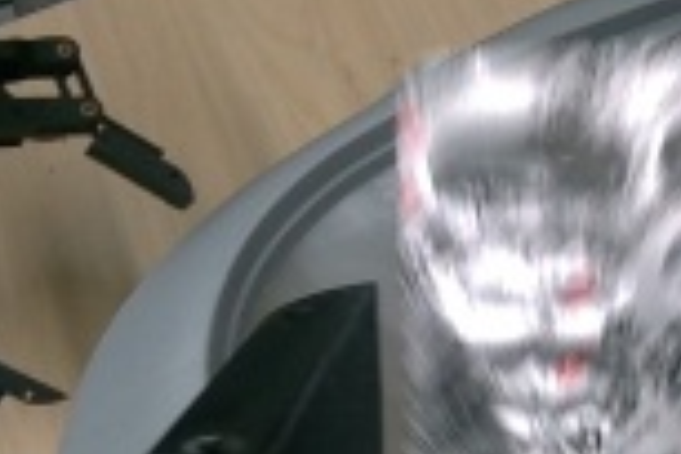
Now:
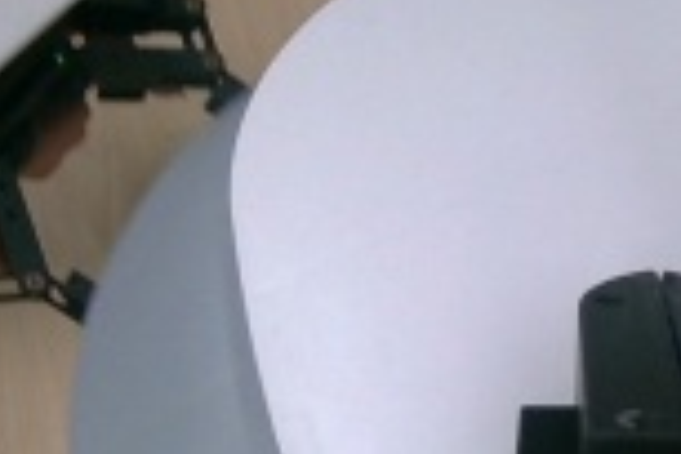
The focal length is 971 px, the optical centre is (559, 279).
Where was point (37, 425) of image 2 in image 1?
out of view
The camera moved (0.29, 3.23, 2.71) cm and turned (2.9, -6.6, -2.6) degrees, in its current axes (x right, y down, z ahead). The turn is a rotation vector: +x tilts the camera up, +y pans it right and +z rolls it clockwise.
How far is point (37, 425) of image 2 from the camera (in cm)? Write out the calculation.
In image 1: out of view, so can't triangulate
Depth ≈ 42.4 cm
